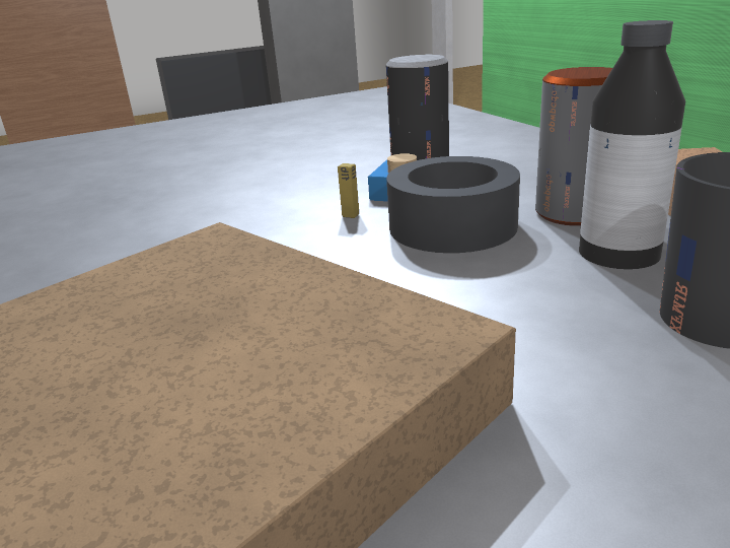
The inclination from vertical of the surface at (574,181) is 0 degrees.
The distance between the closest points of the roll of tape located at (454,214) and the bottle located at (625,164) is 5.4cm.
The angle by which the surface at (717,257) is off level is 88 degrees.
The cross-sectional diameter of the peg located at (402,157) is 3.0cm.
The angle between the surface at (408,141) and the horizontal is 90 degrees.
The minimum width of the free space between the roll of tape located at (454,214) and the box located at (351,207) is 3.9cm.
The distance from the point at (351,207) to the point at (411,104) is 14.5cm.
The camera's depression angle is 26 degrees.
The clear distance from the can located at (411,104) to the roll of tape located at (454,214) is 8.9cm.
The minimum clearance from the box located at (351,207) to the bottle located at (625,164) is 20.5cm.
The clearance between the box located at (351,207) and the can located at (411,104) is 11.6cm.
